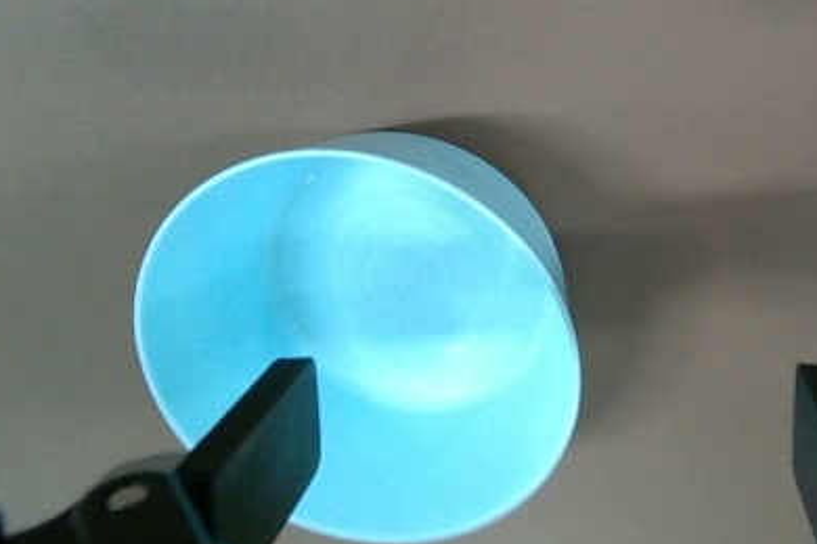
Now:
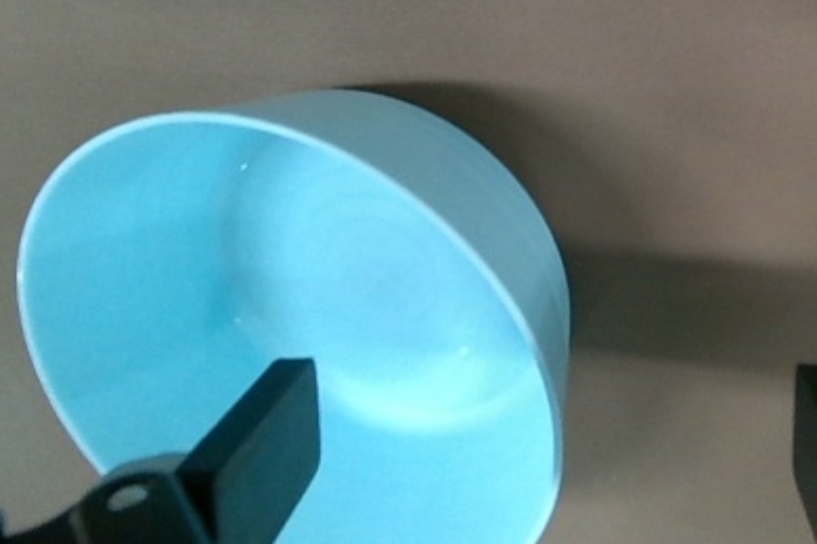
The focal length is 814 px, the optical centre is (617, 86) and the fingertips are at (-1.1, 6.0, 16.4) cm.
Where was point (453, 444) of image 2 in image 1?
[470, 414]
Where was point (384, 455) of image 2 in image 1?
[416, 430]
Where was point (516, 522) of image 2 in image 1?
[525, 471]
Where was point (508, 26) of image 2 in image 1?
[514, 68]
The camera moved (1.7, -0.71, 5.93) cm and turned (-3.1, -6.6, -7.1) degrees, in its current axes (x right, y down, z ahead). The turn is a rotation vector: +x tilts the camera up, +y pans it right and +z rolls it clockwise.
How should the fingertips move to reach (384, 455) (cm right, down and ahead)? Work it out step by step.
Match in image 1: (416, 430)
Lens distortion: small
With the camera's turn undone = (416, 430) rotated by (3.1, 6.6, 7.1) degrees = (480, 351)
Disparity in y = 351 - 455 = -104 px
Pixels from centre = 351 - 86 = 265 px
Depth = (focal length * move down - pixels from centre * move ahead) / disparity = (814 * (-0.71) - 265 * 5.93) / (-104) = (-577.94 - 1571.45) / (-104) = -2149.39 / (-104) = 20.7 cm
Right of the camera = (x - centre x) * depth / focal length = (384 - 617) * 20.7 / 814 = -5.9 cm
Down from the camera = (y - centre y) * depth / focal length = (455 - 86) * 20.7 / 814 = 9.4 cm
Offset = (right, down, depth) - fingertips = (-5.9, 9.4, 20.7) - (-1.1, 6.0, 16.4) = (-4.8, 3.4, 4.3) cm
Would the fingertips close on that exact spot? no
